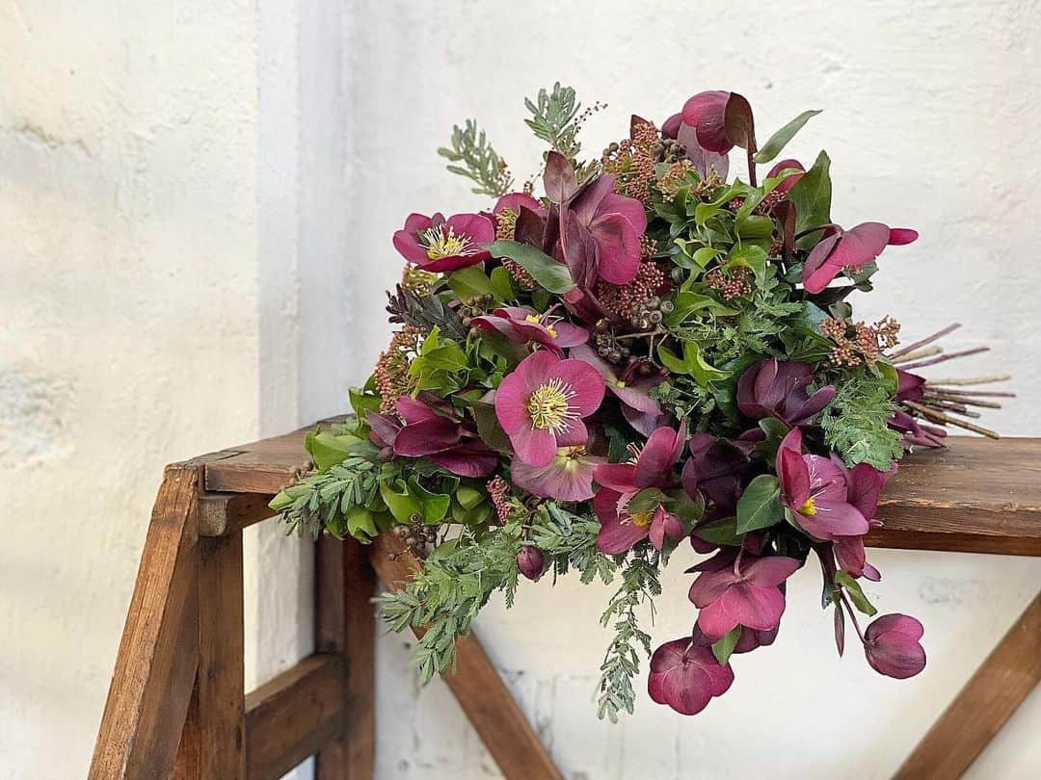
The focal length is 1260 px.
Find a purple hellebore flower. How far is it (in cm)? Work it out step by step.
Position in the image: (628, 486)
Endpoints: (611, 555), (680, 423)
Apparent size = √((680 - 611)² + (555 - 423)²) = 149 px
Actual size ≈ 8.2 cm
Distance from the camera = focal length × actual size / apparent size = 1260 × 8.2 / 149 = 69.3 cm
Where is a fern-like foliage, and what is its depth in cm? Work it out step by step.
Position in the image: (626, 637)
Endpoints: (609, 718), (645, 550)
Apparent size = √((645 - 609)² + (718 - 550)²) = 172 px
Actual size ≈ 10.0 cm
Distance from the camera = focal length × actual size / apparent size = 1260 × 10.0 / 172 = 73.3 cm
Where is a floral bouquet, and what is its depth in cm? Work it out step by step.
Position in the image: (636, 397)
Endpoints: (272, 506), (948, 328)
Apparent size = √((948 - 272)² + (506 - 328)²) = 699 px
Actual size ≈ 41.8 cm
Distance from the camera = focal length × actual size / apparent size = 1260 × 41.8 / 699 = 75.3 cm
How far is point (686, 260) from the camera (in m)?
0.772
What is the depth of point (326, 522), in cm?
81.9
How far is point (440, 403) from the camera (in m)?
0.775
